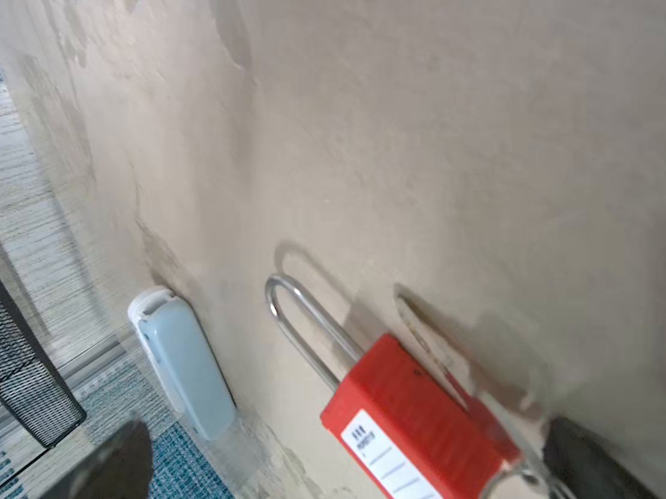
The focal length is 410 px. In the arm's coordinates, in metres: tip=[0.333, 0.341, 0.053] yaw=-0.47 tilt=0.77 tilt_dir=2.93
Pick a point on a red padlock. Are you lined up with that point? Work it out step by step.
Red padlock: pixel (409, 435)
Spot straight below the gripper: (429, 350)
Offset right in the image ≈ 0.006 m, ignoring height (the point only appears left of the landing spot because of the viewpoint)
Offset up in the image ≈ -0.010 m
Image right, in the arm's axes = (cos(yaw), sin(yaw)) = (cos(-0.47), sin(-0.47)) = (0.892, -0.453)
Image up, in the arm's axes = (-sin(yaw), cos(yaw)) = (0.453, 0.892)
Move = offset right × image right + offset up × image up = 0.006 × (0.892, -0.453) + (-0.010) × (0.453, 0.892) = (0.001, -0.012) m
Target = tip + move = (0.333, 0.341) + (0.001, -0.012) = (0.334, 0.329) m
Length of the move = √(0.001² + (-0.012)²) = 0.012 m
Lined up (within 0.02 m)? 0.012 < 0.02, so yes
